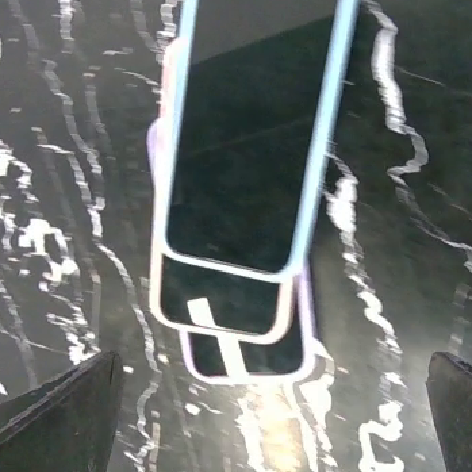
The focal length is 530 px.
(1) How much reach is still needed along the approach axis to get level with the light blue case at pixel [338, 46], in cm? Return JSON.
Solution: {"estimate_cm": 15.3}
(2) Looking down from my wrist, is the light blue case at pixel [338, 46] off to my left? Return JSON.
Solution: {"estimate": false}
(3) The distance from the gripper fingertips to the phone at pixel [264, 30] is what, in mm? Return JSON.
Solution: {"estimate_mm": 165}
